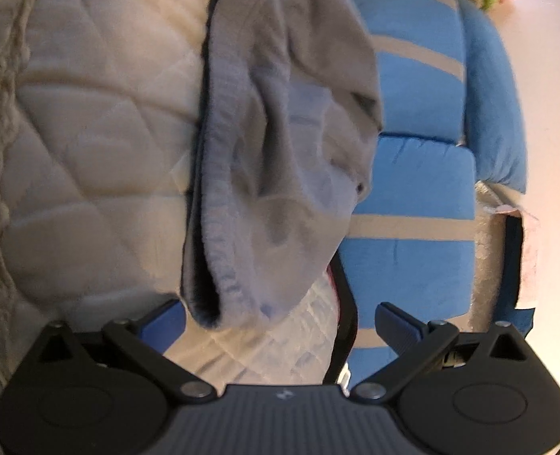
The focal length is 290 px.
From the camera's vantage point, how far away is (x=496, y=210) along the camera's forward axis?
568 millimetres

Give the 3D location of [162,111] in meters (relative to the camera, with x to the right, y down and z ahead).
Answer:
(-0.054, -0.053, 0.120)

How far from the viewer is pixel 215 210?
0.485 ft

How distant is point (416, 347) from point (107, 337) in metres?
0.091

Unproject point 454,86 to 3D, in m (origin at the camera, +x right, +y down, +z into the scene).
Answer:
(0.385, -0.312, 0.514)

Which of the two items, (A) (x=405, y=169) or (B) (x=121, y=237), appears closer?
(B) (x=121, y=237)

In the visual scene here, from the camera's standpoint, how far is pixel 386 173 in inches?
20.46

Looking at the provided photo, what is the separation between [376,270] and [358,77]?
353 mm

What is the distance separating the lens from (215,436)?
0.041 meters

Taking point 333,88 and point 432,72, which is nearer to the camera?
point 333,88

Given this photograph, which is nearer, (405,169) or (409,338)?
(409,338)

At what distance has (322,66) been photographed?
0.248 m

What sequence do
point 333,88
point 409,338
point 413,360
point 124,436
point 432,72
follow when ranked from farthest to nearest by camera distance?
point 432,72 → point 333,88 → point 409,338 → point 413,360 → point 124,436

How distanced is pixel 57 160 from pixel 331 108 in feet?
0.816

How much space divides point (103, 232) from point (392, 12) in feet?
2.203

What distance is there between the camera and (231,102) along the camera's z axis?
0.502 ft

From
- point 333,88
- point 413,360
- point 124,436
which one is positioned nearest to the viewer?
point 124,436

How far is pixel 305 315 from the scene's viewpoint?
36.6 centimetres

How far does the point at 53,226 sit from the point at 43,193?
0.012m

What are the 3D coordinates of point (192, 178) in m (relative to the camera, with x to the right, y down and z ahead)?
(-0.045, -0.025, 0.145)

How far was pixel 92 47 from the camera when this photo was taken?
8.0 centimetres

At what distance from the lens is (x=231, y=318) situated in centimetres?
15.4

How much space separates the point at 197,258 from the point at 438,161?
0.535 meters
